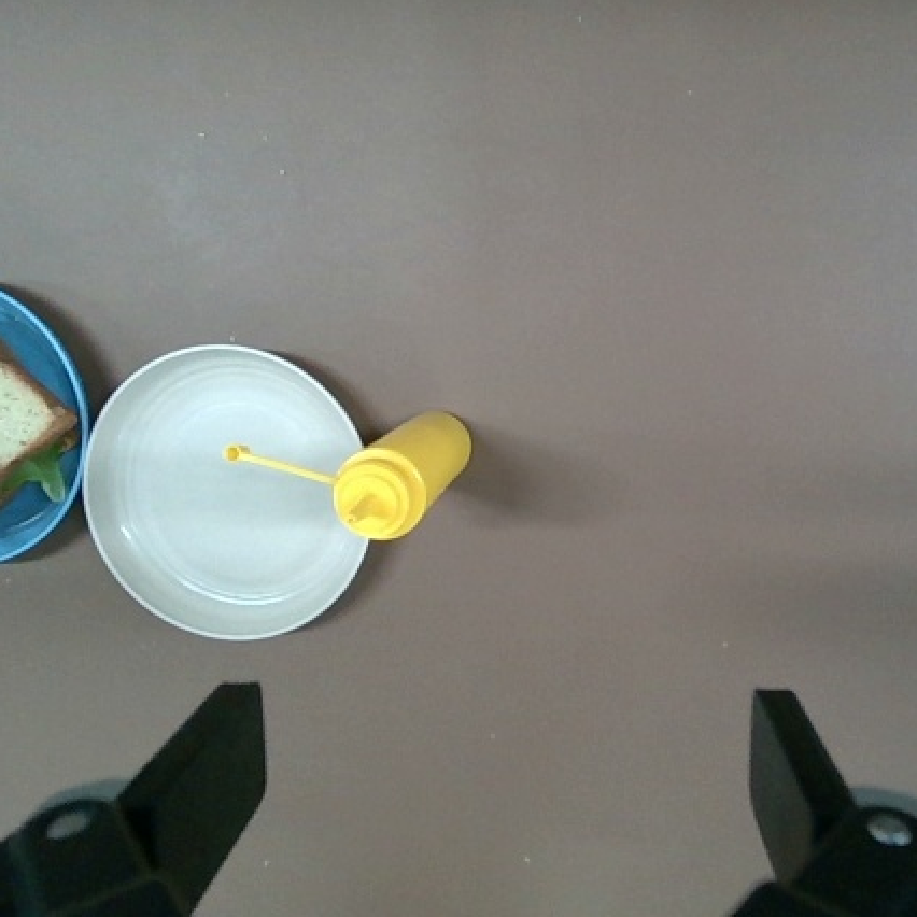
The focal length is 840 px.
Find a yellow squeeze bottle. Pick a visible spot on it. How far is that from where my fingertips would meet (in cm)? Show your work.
Where the fingertips would meet: at (513, 707), depth ≈ 16.4 cm
Yellow squeeze bottle: at (388, 485), depth ≈ 40.7 cm
Forward = object depth - fingertip depth = 40.7 - 16.4 = 24.3 cm
Right of the fingertips ≈ -7.7 cm
Down from the fingertips ≈ -2.0 cm
Distance = √(forward² + right² + down²) = √(24.3² + (-7.7)² + (-2.0)²) = 25.6 cm
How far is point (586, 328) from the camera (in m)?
0.536
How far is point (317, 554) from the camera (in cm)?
56.2
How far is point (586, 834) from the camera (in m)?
0.585
